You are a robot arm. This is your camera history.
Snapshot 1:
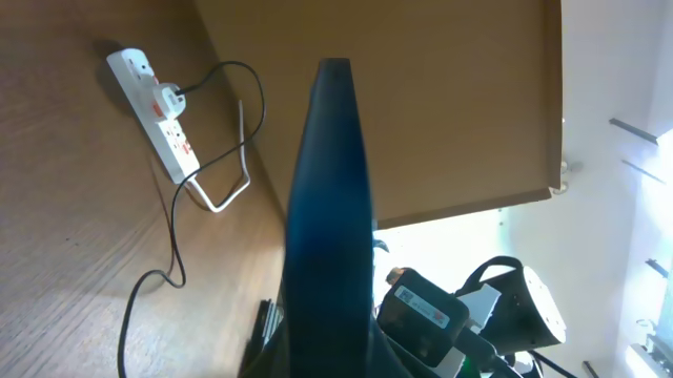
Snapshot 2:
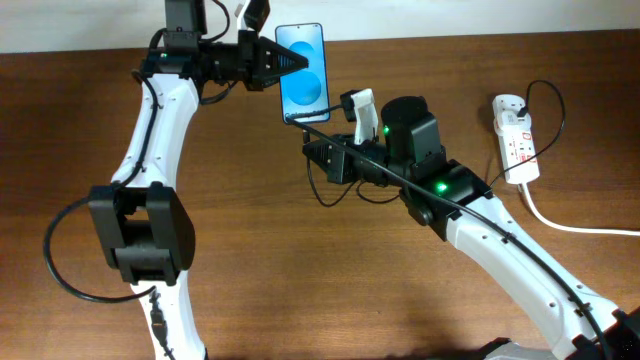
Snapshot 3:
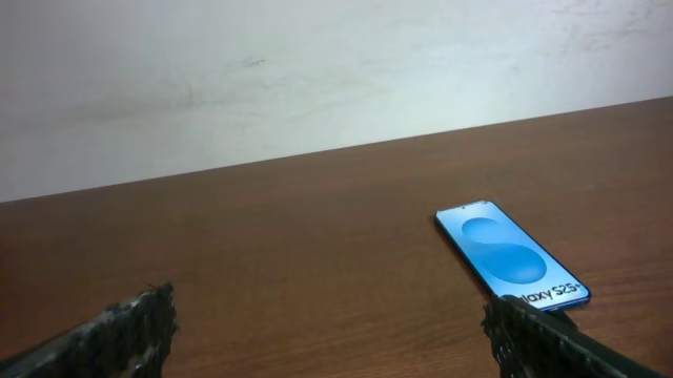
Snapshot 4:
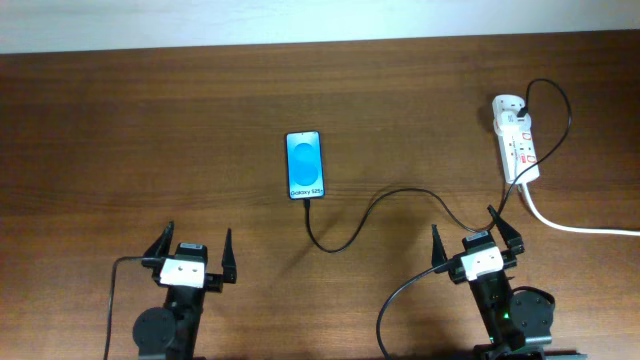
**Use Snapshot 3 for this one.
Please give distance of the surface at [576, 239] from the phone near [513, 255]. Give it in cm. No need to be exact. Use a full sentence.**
The distance of the surface at [576, 239] from the phone near [513, 255] is about 8cm.

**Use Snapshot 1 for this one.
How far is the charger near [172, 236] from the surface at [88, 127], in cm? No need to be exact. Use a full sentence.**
The surface at [88, 127] lies at a distance from the charger near [172, 236] of about 19cm.

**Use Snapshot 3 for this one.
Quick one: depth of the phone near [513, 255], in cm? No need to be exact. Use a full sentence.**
The range from the camera to the phone near [513, 255] is 33cm.

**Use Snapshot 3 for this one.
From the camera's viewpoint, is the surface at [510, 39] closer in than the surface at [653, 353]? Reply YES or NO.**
NO

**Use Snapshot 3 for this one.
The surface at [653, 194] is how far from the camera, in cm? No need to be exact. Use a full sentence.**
The estimated depth of the surface at [653, 194] from the camera is 40cm.

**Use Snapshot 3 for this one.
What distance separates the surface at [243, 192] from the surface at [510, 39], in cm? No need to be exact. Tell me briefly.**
Straight-line distance, the surface at [243, 192] to the surface at [510, 39]: 51cm.

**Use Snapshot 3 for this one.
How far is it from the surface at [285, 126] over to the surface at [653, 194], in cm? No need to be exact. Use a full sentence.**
The estimated distance from the surface at [653, 194] to the surface at [285, 126] is 52cm.

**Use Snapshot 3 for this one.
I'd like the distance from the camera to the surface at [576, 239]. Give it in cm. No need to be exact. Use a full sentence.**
The surface at [576, 239] has a depth from the camera of 35cm.

